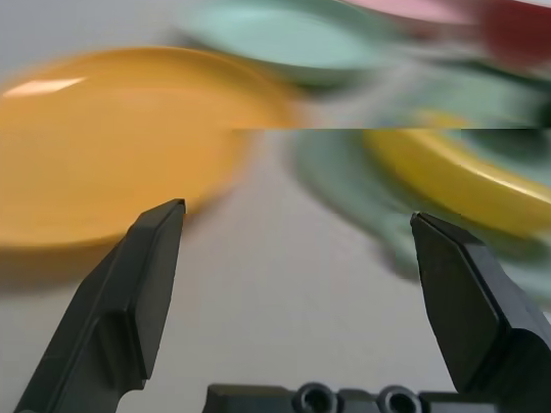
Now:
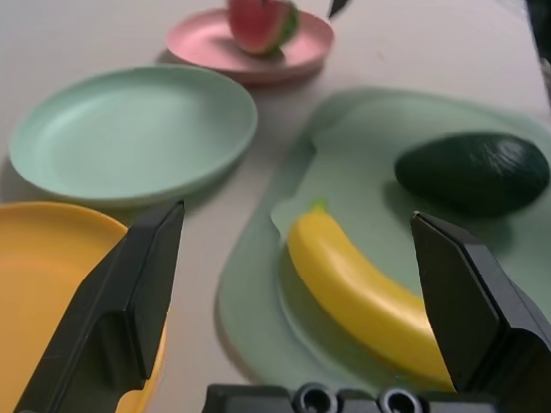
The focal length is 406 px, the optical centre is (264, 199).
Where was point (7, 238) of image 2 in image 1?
[158, 74]
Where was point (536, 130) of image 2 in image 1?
out of view
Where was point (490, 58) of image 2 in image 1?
out of view
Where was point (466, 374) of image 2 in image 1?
on the gripper
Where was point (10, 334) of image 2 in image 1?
[155, 133]
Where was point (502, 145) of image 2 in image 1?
out of view
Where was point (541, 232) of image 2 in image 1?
out of view
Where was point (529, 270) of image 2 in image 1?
out of view
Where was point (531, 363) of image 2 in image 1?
on the gripper
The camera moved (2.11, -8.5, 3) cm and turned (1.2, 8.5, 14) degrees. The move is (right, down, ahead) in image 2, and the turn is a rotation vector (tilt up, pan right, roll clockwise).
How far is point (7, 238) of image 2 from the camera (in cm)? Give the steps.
In image 1: (158, 74)
Lens distortion: small
Without the rotation = (158, 74) rotated by (-1.2, -8.5, -14) degrees = (64, 115)
Shift in y = 115 - 238 = -123 px
Pixels from centre = 115 - 199 = -84 px
Depth = (focal length · move down - pixels from centre · move ahead) / shift = (406 · (-8.5) - (-84) · 3) / (-123) = (-3451 - (-252)) / (-123) = -3199 / (-123) = 26.0 cm
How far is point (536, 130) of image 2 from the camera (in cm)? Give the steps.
In image 1: out of view, so can't triangulate
Estimated depth ≈ 34.7 cm
